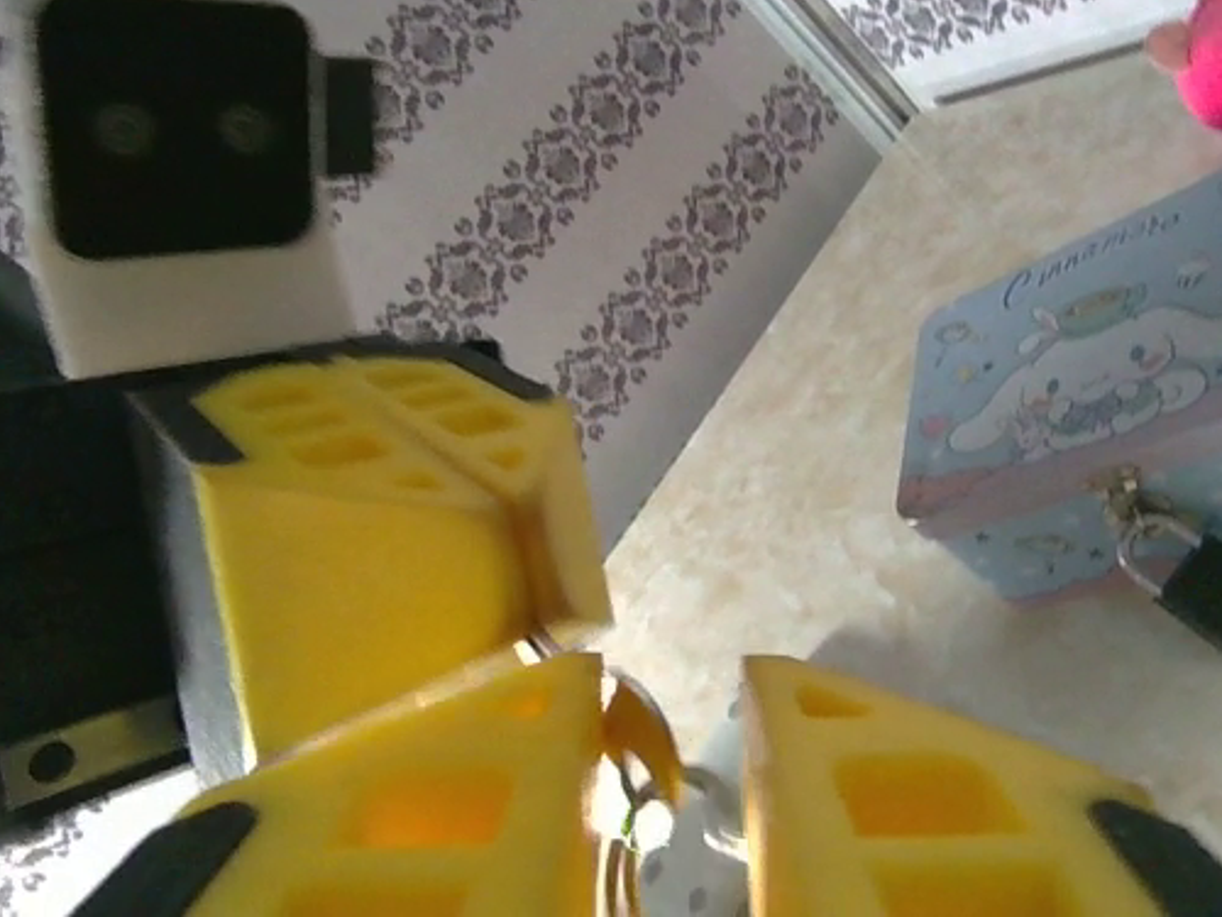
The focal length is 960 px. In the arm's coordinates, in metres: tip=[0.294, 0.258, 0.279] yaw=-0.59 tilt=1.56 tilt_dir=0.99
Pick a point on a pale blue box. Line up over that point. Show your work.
Pale blue box: pixel (1159, 368)
Going straight down, the gripper lands: below the picture
Offset right in the picture: about 0.054 m
Offset up in the picture: about 0.231 m
Picture right, in the arm's axes = (cos(yaw), sin(yaw)) = (cos(-0.59), sin(-0.59)) = (0.831, -0.556)
Picture up, in the arm's axes = (-sin(yaw), cos(yaw)) = (0.556, 0.831)
Move = offset right * picture right + offset up * picture up = 0.054 * (0.831, -0.556) + 0.231 * (0.556, 0.831) = (0.173, 0.162) m
New position = tip + move = (0.294, 0.258) + (0.173, 0.162) = (0.467, 0.420) m
Length of the move = sqrt(0.173^2 + 0.162^2) = 0.237 m
Lined up before the move (within 0.02 m)? 0.237 >= 0.02, so no
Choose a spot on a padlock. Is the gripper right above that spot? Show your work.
Padlock: pixel (1213, 588)
Going straight down, the gripper lands: below the picture
Offset right in the picture: about 0.018 m
Offset up in the picture: about 0.187 m
Picture right, in the arm's axes = (cos(yaw), sin(yaw)) = (cos(-0.59), sin(-0.59)) = (0.831, -0.556)
Picture up, in the arm's axes = (-sin(yaw), cos(yaw)) = (0.556, 0.831)
Move = offset right * picture right + offset up * picture up = 0.018 * (0.831, -0.556) + 0.187 * (0.556, 0.831) = (0.119, 0.145) m
New position = tip + move = (0.294, 0.258) + (0.119, 0.145) = (0.413, 0.403) m
Length of the move = sqrt(0.119^2 + 0.145^2) = 0.188 m
Lined up (within 0.02 m)? 0.188 >= 0.02, so no
